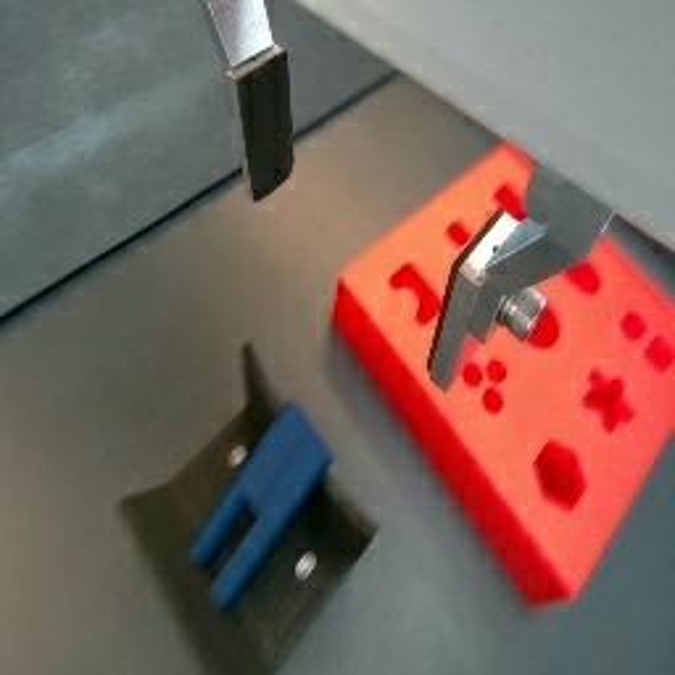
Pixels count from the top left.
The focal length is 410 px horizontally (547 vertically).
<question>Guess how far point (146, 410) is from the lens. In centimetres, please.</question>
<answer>I'd say 31.7 centimetres.</answer>
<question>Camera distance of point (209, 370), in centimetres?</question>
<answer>I'd say 33.7 centimetres.</answer>
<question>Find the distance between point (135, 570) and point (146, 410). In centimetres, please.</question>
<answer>I'd say 8.8 centimetres.</answer>
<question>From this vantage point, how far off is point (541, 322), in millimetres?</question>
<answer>Around 343 millimetres.</answer>
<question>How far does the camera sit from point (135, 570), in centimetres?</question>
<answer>Roughly 27.3 centimetres.</answer>
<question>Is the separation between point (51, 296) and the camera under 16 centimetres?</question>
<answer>No</answer>
